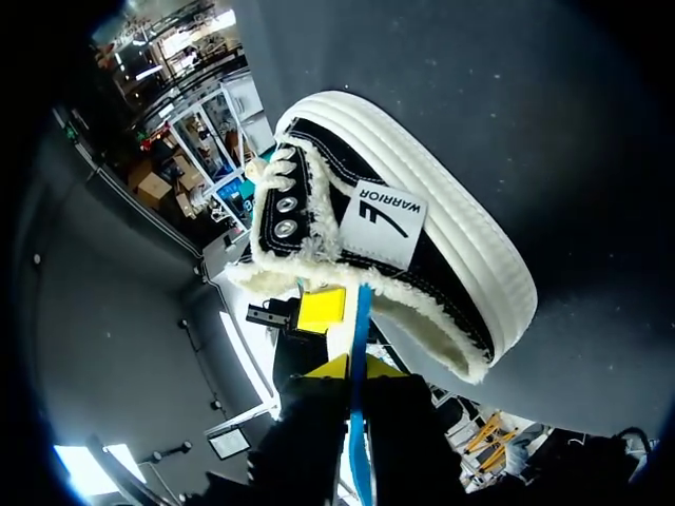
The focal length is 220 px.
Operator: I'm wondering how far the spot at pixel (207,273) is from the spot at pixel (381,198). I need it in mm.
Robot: Around 4179 millimetres, point to point.
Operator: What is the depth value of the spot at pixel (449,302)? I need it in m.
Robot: The camera is 0.090 metres from the spot at pixel (449,302).
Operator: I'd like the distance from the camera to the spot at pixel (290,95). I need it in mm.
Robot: Maybe 216 millimetres.
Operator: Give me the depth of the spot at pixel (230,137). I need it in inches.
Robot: Roughly 80.9 inches from the viewpoint.
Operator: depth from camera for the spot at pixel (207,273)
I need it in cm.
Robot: It's roughly 336.1 centimetres from the lens.
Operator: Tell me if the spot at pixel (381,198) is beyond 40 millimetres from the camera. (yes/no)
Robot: yes
